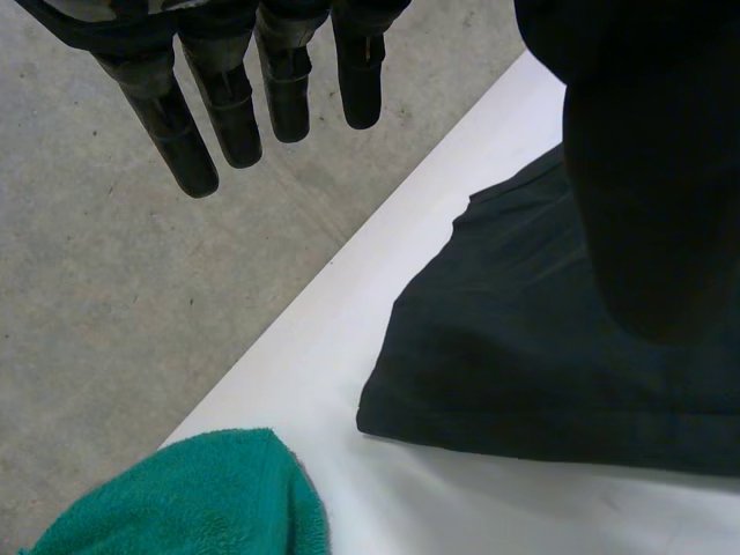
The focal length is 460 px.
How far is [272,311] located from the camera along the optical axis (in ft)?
2.101

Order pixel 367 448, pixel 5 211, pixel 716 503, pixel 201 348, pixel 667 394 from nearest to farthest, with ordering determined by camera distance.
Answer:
pixel 716 503, pixel 667 394, pixel 367 448, pixel 5 211, pixel 201 348

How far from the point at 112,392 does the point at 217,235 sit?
0.772ft

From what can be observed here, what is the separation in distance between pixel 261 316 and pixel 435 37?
0.516 metres

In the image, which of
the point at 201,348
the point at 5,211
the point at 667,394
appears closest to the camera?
the point at 667,394

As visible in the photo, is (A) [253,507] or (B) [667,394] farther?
(A) [253,507]

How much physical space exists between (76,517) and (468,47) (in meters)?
0.793

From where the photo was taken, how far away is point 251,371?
548 millimetres

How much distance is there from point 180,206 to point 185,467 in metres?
0.380

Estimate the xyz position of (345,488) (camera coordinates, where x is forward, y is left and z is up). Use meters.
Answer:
(0.274, 0.016, -0.125)

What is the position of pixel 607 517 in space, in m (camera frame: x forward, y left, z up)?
(0.171, -0.090, -0.090)

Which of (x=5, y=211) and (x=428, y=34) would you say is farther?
(x=428, y=34)

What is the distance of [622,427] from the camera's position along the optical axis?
19.1cm

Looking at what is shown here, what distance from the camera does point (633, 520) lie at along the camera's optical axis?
0.541 ft

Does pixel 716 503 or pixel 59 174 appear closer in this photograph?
pixel 716 503

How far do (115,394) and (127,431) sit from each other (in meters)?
0.051

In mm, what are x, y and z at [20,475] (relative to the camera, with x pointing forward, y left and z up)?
(525, 409, -227)

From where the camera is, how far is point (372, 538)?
233 millimetres

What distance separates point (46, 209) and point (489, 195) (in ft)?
1.612

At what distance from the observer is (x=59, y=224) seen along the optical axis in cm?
52.3

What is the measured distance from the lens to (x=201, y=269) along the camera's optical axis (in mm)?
595

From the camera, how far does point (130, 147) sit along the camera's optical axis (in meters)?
0.548

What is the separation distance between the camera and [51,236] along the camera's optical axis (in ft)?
1.706
